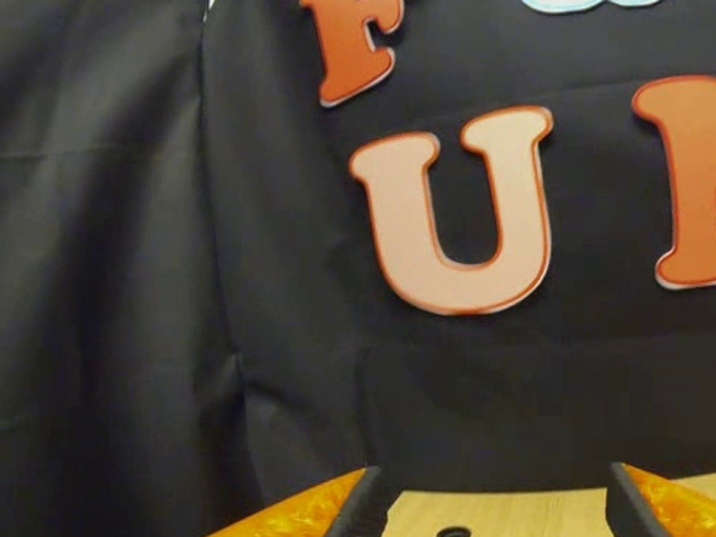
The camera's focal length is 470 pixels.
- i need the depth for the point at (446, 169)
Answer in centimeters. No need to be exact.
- 60 cm
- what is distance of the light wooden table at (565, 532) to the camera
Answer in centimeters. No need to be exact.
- 50 cm
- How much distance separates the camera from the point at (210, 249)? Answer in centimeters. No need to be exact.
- 72 cm
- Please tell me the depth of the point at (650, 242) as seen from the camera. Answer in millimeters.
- 475 mm
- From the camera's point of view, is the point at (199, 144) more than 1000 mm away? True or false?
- false
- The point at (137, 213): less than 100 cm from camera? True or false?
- true
